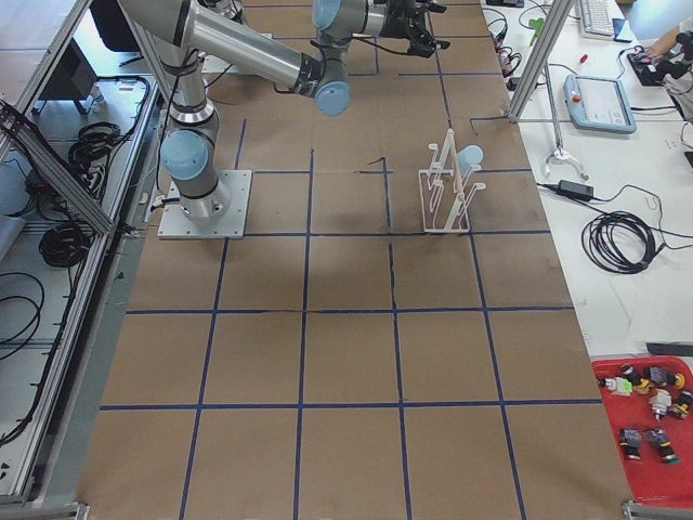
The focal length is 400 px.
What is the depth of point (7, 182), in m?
2.128
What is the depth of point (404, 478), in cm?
87.0
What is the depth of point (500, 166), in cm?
130.3
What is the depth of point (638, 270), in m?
1.187
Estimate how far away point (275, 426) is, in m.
0.926
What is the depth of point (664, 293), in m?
1.156
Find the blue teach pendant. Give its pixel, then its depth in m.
(592, 103), 1.520 m
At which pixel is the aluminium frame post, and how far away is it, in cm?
(554, 22), 110.2 cm
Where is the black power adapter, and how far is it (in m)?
(572, 187), 1.328 m
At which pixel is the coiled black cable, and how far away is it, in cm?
(618, 243), 123.5 cm
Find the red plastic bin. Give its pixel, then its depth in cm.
(653, 480), 92.1 cm
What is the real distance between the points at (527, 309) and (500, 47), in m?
1.194
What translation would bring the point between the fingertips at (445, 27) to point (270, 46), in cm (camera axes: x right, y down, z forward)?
-39.0, 13.5, -17.5
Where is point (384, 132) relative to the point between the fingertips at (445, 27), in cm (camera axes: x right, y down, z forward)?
-10.5, 12.6, 41.9
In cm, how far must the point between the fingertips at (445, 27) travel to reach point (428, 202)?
46.9
